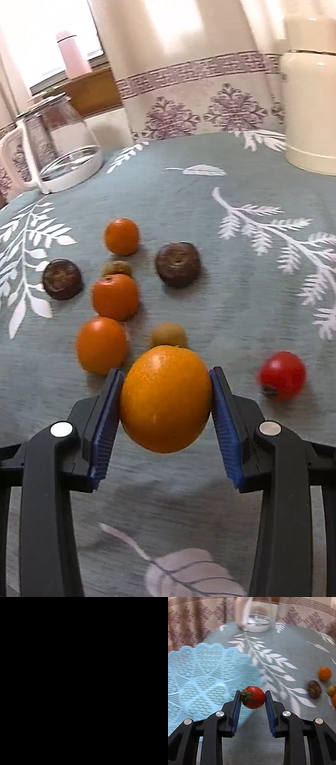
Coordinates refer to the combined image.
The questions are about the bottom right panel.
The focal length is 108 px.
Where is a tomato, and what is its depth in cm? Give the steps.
Location: (253, 697)
Opposite edges: (247, 686), (258, 708)
Size in pixels = √((258 − 247)² + (708 − 686)²) = 25 px
Real size ≈ 2.6 cm
Depth = focal length × real size / size in pixels = 108 × 2.6 / 25 = 11.2 cm
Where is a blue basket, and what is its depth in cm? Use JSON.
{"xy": [171, 685], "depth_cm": 17.5}
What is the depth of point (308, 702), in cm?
20.0
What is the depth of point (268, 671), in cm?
26.4
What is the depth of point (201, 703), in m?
0.174
